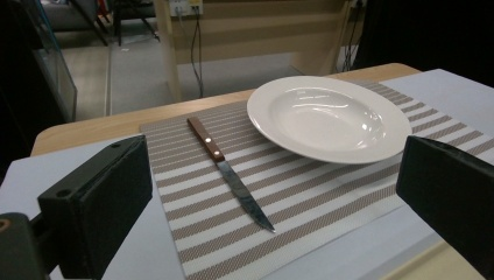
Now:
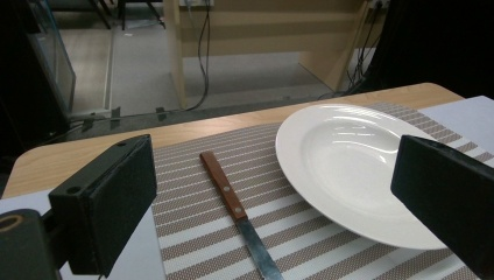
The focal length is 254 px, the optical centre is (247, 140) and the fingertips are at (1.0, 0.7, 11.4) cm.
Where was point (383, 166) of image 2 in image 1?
[340, 120]
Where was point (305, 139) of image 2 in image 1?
[273, 103]
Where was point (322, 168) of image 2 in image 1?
[288, 124]
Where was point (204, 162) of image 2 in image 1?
[190, 125]
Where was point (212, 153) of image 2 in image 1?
[197, 118]
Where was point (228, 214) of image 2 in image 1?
[210, 158]
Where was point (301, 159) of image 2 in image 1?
[269, 116]
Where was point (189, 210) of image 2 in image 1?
[178, 157]
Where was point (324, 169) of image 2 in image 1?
[290, 125]
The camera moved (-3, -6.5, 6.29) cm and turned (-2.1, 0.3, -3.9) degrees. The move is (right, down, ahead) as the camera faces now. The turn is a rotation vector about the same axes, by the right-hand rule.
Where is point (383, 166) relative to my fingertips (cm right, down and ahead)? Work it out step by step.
Same point in image 1: (340, 120)
Lens distortion: small
Corrected for the turn = (340, 120) rotated by (2.1, -0.3, 3.9) degrees = (340, 117)
Shift in y = 117 - 166 = -49 px
Pixels from centre = 117 - 140 = -23 px
Depth = (focal length * move down - pixels from centre * move ahead) / shift = (254 * (-6.5) - (-23) * 6.29) / (-49) = (-1651 - (-144.67)) / (-49) = -1506.33 / (-49) = 30.7 cm
Right of the camera ~ 16.7 cm
Down from the camera ~ 3.2 cm
From the fingertips = (right, down, depth) - fingertips = (16.7, 3.2, 30.7) - (1.0, 0.7, 11.4) = (15.7, 2.5, 19.3) cm
Is that point where the fingertips would close? no
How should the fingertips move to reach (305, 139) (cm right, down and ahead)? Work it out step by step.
Same point in image 1: (273, 103)
Lens distortion: small
Corrected for the turn = (273, 103) rotated by (2.1, -0.3, 3.9) degrees = (275, 95)
Shift in y = 95 - 139 = -44 px
Pixels from centre = 95 - 140 = -45 px
Depth = (focal length * move down - pixels from centre * move ahead) / shift = (254 * (-6.5) - (-45) * 6.29) / (-44) = (-1651 - (-283.05)) / (-44) = -1367.95 / (-44) = 31.1 cm
Right of the camera = (x - centre x) * depth / focal length = (305 - 247) * 31.1 / 254 = 7.1 cm
Down from the camera = (y - centre y) * depth / focal length = (139 - 140) * 31.1 / 254 = -0.1 cm
From the fingertips = (right, down, depth) - fingertips = (7.1, -0.1, 31.1) - (1.0, 0.7, 11.4) = (6.1, -0.8, 19.7) cm
Is that point where the fingertips would close? no
